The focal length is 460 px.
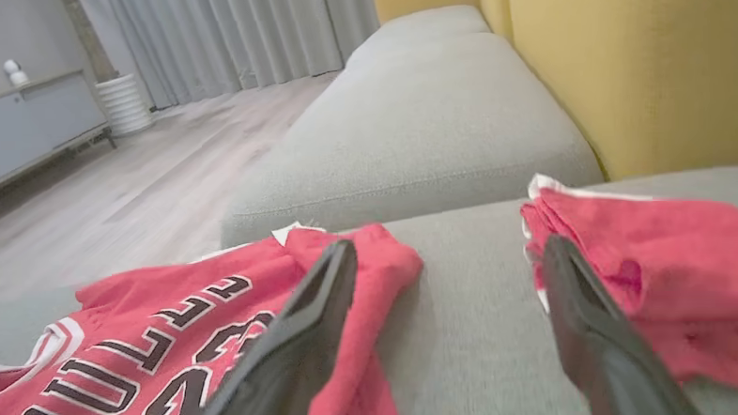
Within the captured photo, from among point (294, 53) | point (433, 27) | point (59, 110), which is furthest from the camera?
point (294, 53)

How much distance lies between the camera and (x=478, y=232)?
388 mm

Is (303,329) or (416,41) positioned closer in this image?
(303,329)

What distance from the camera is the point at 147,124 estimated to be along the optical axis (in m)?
3.539

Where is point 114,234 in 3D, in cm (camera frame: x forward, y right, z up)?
(177.7, -88.9, -9.6)

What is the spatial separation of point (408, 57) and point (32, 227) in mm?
1771

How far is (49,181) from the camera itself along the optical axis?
2.809 metres

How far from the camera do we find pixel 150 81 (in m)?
4.128

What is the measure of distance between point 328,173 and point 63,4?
3453mm

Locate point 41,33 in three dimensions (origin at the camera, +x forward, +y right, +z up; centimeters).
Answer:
(320.1, -203.8, 109.4)

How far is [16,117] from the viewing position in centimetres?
253.7

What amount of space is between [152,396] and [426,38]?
159.7 centimetres

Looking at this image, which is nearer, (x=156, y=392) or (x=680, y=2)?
(x=156, y=392)

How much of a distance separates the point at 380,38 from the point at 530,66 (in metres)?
1.094

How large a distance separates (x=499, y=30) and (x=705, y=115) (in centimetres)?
130.9

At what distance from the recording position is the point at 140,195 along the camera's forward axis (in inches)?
83.49

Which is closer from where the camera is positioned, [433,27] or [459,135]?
[459,135]

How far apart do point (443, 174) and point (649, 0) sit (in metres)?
0.312

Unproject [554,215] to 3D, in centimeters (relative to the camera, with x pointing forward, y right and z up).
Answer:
(27.6, 11.6, -0.5)

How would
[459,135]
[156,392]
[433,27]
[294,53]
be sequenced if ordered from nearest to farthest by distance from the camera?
[156,392], [459,135], [433,27], [294,53]

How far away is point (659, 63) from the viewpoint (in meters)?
0.461

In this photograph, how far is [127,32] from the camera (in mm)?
3946

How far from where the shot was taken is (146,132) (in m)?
3.395
